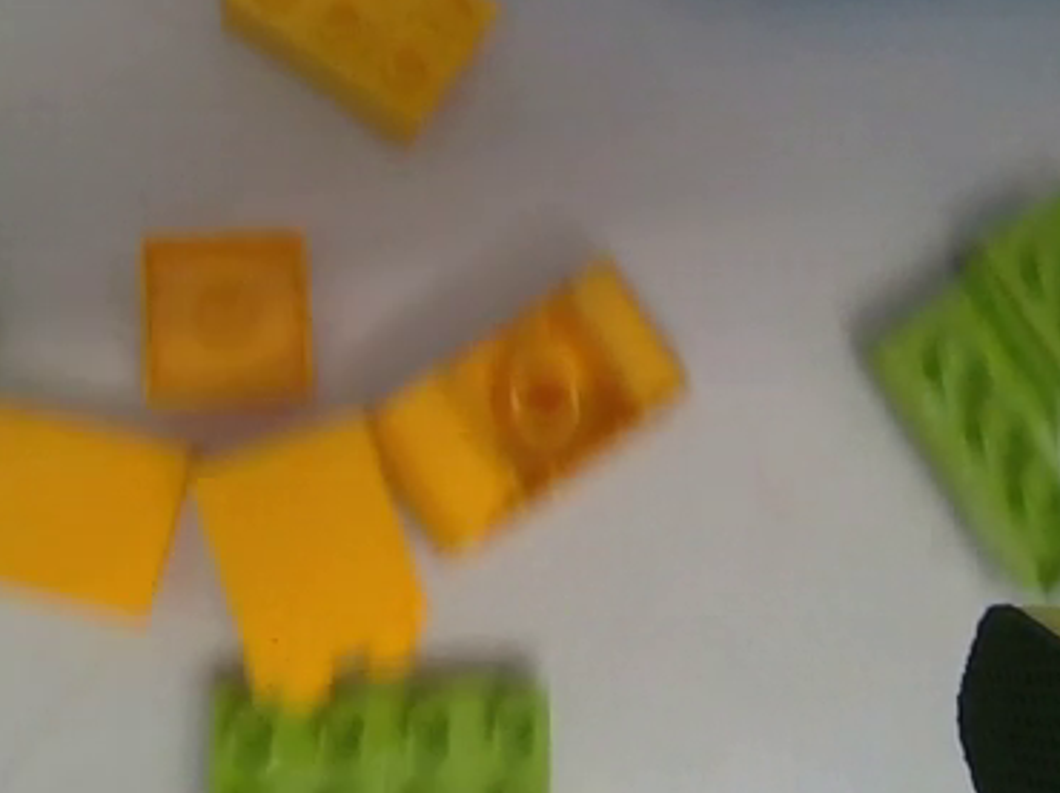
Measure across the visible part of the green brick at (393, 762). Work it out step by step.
Real span ≈ 6.4 cm
Opposite edges: (204, 768), (550, 758)
Apparent span = √((550 − 204)² + (768 − 758)²) = 346 px
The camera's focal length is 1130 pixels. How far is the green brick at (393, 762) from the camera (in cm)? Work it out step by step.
Depth = focal length × real span ÷ apparent span = 1130 × 6.4 ÷ 346 = 20.9 cm
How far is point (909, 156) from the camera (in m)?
0.26
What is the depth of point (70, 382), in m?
0.22
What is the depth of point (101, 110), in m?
0.23
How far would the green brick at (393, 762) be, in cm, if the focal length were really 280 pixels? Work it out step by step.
Depth = focal length × real span ÷ apparent span = 280 × 6.4 ÷ 346 = 5.2 cm
